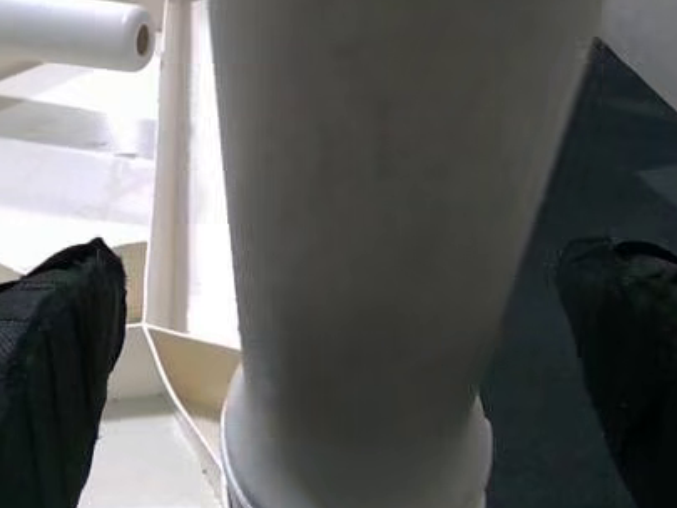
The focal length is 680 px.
Comparing the point at <674, 216> and the point at <10, 343>, the more distant object is the point at <674, 216>.
The point at <0, 438> and the point at <386, 350> differ in depth, and the closer of them is the point at <0, 438>.
As for the point at <405, 264> and the point at <575, 246>, the farther away is the point at <575, 246>.
Along the camera's viewing axis, the point at <276, 218> is 7.4 cm out.
Measured point to point, the point at <674, 216> and the point at <386, 350> are 21.0 cm apart.
The Euclidean distance from the point at <0, 438> to the point at <405, 264> measures 4.4 cm.
